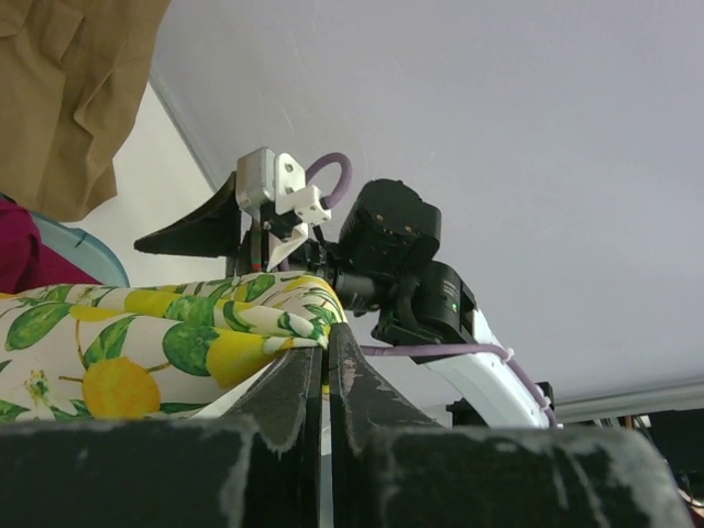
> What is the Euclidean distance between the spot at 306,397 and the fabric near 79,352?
~11.0 centimeters
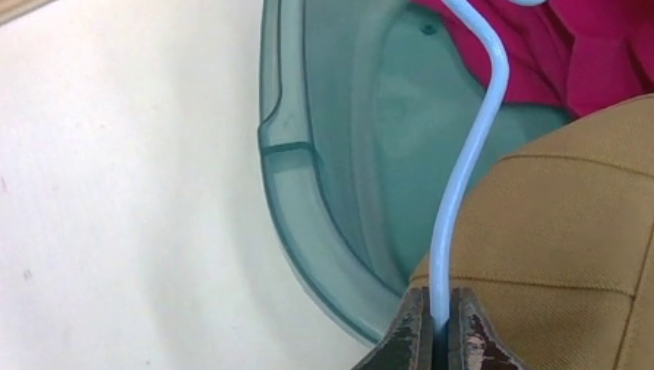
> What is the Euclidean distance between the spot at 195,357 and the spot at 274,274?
~4.4 centimeters
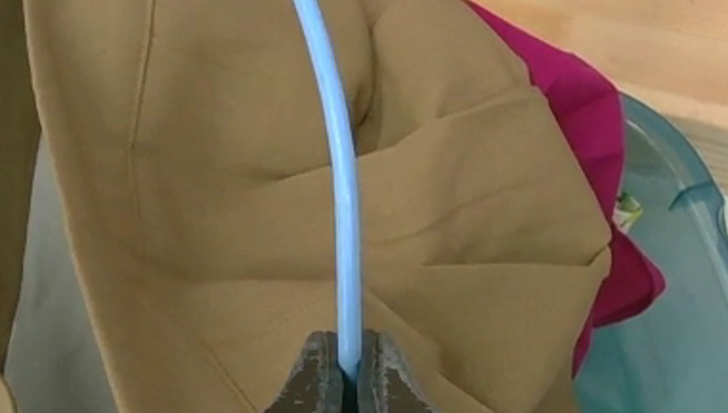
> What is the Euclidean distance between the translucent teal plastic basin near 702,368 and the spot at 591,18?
~24.9 centimeters
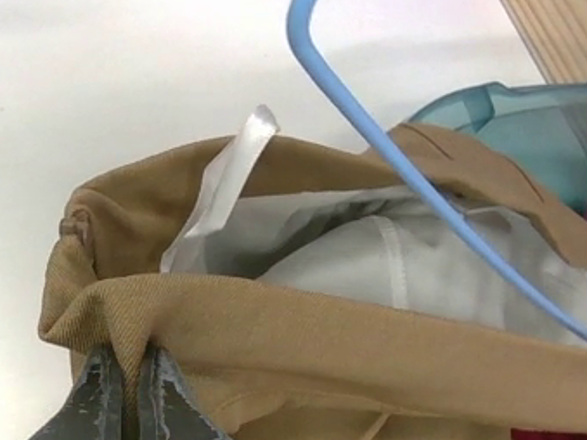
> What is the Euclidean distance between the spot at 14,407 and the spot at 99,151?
~13.2 centimeters
